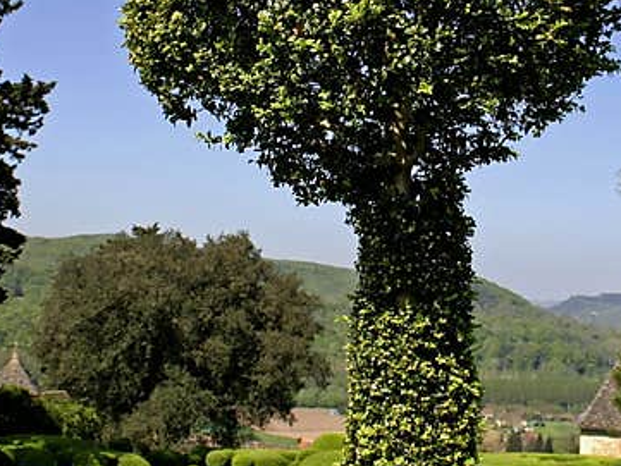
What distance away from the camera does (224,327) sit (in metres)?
34.9

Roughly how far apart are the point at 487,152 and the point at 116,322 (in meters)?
26.0

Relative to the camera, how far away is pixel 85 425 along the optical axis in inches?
1464

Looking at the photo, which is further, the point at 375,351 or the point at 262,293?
the point at 262,293

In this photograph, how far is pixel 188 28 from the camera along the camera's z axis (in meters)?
9.19

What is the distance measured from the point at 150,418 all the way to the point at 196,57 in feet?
83.7

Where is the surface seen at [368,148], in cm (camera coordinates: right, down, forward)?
(56, -80, 964)

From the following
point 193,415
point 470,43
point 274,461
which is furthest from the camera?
point 193,415

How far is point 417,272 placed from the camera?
379 inches

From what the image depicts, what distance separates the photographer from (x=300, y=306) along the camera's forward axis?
37042mm

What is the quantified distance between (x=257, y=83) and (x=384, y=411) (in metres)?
3.24

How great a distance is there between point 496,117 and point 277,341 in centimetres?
2635

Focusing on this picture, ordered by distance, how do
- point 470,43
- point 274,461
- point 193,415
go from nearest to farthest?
point 470,43
point 274,461
point 193,415

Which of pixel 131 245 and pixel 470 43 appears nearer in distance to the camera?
pixel 470 43

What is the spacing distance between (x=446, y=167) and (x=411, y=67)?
5.06 ft

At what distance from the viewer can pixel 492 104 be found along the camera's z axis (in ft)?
28.5

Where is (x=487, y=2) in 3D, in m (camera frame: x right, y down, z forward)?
(1.49, -1.94, 8.45)

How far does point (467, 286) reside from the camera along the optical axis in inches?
388

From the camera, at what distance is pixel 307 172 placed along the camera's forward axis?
989cm

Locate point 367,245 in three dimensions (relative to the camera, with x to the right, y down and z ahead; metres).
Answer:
(0.55, 0.11, 9.79)

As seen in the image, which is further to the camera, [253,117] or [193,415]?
[193,415]

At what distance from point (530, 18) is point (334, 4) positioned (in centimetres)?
167

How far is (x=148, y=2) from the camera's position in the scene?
31.7 ft
